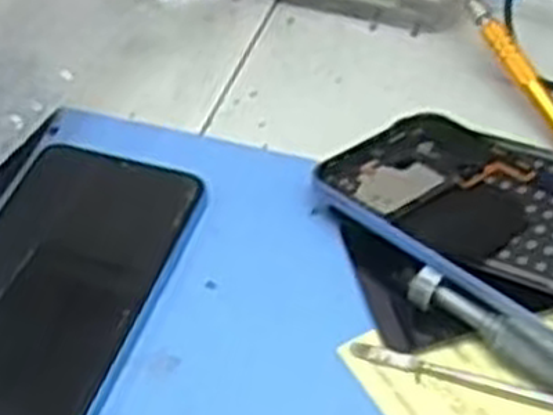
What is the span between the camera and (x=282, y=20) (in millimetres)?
543

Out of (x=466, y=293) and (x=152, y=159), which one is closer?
(x=466, y=293)

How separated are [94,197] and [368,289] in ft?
0.447

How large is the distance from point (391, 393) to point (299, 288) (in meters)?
0.063

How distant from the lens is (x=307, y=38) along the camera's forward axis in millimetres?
531

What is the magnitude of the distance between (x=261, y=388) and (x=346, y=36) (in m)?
0.214

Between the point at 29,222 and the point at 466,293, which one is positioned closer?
the point at 466,293

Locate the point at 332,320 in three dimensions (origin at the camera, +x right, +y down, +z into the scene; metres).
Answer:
(0.022, 0.045, 0.406)

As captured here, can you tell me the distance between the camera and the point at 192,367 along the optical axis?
1.304 feet

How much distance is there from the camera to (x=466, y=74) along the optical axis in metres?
0.512

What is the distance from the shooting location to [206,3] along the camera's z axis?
54.5cm

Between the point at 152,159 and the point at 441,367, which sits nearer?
the point at 441,367

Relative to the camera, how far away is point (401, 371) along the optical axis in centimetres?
38.6

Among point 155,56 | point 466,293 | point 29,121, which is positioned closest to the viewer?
point 466,293

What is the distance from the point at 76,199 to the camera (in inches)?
18.62

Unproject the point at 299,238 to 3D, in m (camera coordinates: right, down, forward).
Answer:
(0.010, 0.013, 0.436)

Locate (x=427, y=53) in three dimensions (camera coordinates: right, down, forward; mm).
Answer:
(77, -78, 522)

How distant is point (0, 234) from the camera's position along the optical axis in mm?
453

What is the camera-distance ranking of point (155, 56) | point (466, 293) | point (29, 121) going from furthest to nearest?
point (155, 56)
point (29, 121)
point (466, 293)

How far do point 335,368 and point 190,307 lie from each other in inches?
2.55

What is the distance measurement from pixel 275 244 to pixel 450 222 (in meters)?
0.074

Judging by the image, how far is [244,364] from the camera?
0.396 m

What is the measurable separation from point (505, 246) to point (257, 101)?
15.3 cm
